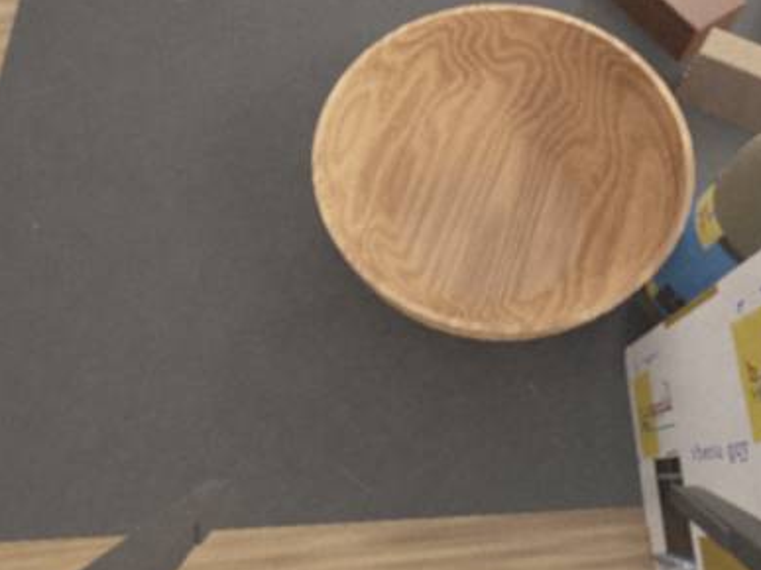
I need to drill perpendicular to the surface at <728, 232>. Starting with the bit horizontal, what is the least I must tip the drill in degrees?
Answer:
0 degrees
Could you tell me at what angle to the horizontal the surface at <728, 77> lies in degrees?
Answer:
89 degrees
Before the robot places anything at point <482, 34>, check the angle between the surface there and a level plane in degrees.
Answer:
81 degrees
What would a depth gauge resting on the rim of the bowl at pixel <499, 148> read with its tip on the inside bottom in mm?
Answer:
65 mm
